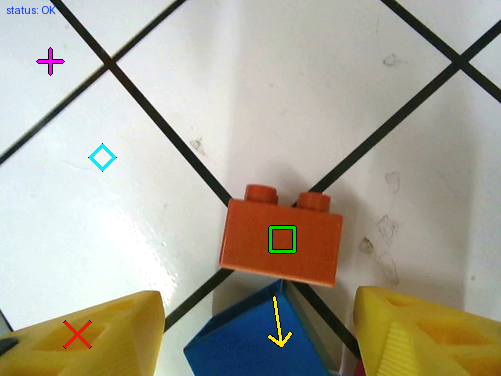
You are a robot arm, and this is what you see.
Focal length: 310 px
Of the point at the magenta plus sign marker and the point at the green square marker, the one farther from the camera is the point at the magenta plus sign marker.
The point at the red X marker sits 7cm from the camera.
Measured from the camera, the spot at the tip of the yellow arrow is 8cm away.
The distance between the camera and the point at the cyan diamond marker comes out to 13cm.
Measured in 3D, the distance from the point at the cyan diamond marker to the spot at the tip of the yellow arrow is 10cm.
